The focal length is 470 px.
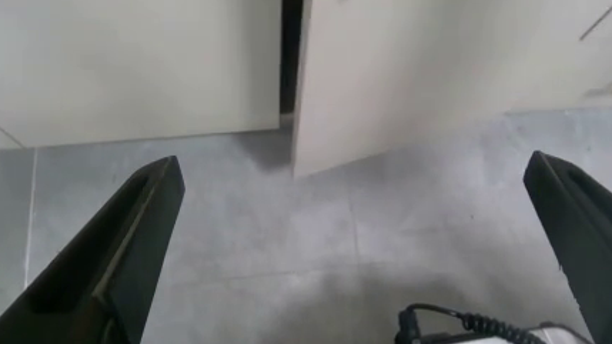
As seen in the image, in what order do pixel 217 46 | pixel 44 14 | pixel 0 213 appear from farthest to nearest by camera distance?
pixel 0 213
pixel 217 46
pixel 44 14

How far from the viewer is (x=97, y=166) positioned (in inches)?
33.63

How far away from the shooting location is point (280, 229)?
0.839 meters

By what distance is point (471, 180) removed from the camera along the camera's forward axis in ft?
2.940

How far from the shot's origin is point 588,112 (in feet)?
3.189

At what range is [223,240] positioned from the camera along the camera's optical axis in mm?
825

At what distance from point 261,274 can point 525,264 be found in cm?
48.8

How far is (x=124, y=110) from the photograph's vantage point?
2.184 feet

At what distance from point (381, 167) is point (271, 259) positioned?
0.273 m

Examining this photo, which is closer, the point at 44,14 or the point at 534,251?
the point at 44,14

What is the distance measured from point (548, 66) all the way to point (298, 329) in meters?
0.572

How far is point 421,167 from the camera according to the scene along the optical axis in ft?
2.948

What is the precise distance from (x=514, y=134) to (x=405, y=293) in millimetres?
407

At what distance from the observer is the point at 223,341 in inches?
30.02

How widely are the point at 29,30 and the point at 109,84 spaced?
0.121m

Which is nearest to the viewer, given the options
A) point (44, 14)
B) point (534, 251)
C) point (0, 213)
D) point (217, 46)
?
point (44, 14)

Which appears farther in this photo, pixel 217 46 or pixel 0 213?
pixel 0 213

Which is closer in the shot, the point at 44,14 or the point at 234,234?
the point at 44,14

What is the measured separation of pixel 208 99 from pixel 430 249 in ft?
1.556

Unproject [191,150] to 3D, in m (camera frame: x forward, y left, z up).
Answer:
(0.879, 0.213, 0.039)

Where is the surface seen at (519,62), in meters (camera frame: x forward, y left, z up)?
(0.642, -0.300, 0.154)

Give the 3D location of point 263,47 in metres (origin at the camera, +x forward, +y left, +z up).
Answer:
(0.561, 0.050, 0.148)

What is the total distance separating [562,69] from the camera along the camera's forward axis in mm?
695
